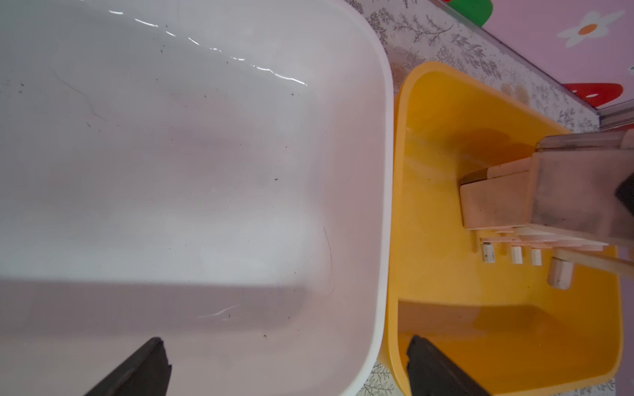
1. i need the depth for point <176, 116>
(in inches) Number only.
7.1
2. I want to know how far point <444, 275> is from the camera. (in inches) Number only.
11.5
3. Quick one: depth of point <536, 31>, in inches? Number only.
16.6
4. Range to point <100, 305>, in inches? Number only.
5.8
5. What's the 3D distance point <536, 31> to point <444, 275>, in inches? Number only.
15.3
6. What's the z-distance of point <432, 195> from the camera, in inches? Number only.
11.7
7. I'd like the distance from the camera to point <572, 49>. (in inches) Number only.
17.6
